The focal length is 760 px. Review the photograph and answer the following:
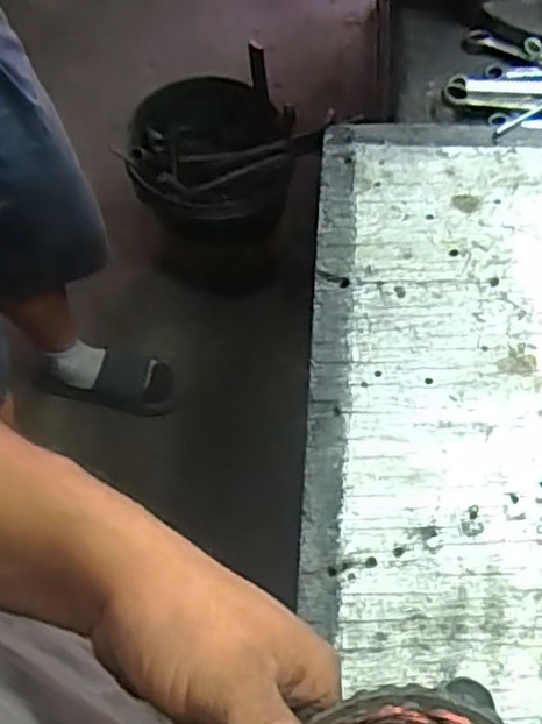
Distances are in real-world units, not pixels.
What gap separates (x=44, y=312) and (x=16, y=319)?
58 mm

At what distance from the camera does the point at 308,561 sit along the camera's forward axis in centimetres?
55.2

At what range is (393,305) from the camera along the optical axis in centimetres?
65.0

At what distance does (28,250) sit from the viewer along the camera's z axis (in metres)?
1.155

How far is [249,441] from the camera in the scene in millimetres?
1570

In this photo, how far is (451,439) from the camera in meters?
0.587

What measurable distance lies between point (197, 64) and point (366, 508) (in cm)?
176.8

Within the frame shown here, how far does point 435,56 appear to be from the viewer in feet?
2.714

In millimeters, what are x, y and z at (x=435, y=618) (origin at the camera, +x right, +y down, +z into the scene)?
(118, 183, 519)

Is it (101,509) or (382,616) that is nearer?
(101,509)

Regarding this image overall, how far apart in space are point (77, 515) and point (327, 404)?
31.4 cm

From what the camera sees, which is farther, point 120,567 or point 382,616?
point 382,616

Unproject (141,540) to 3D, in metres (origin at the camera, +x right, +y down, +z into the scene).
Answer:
(-0.051, 0.073, 0.317)

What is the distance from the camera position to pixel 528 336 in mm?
624

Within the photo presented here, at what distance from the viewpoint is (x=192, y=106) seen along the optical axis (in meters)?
1.570

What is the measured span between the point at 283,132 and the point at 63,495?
121.8 cm

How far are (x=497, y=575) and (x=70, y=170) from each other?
82.6cm

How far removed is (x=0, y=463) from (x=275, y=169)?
110.3 centimetres

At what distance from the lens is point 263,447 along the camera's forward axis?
5.140 ft

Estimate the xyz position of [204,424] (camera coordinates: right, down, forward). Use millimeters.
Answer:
(-126, 131, 1580)
